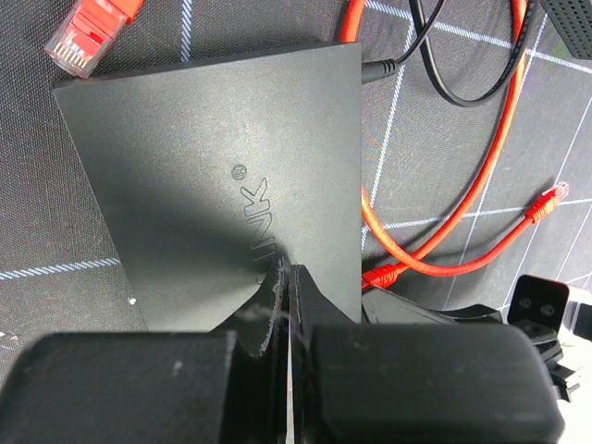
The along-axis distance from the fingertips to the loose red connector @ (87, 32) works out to 2 cm.
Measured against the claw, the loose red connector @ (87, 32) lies left.
